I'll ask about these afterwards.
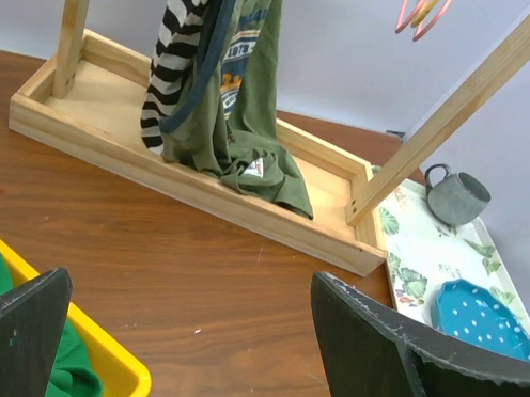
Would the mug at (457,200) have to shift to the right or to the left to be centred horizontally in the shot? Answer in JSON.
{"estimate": "left"}
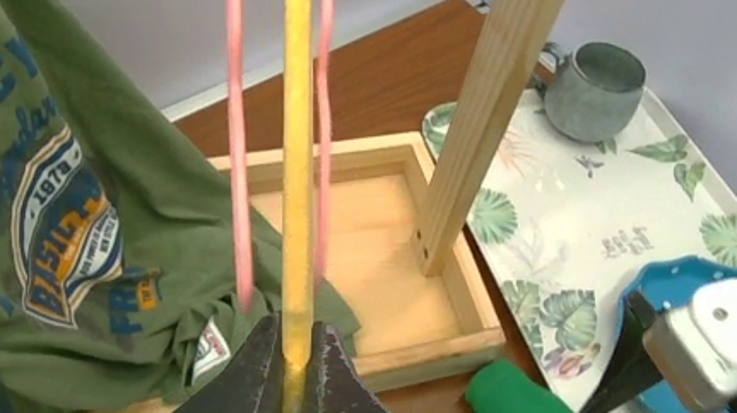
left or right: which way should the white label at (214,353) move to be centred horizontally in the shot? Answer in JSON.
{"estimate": "right"}
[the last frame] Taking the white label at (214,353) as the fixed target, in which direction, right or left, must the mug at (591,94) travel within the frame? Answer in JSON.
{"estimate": "left"}
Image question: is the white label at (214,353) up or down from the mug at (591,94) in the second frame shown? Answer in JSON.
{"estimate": "down"}
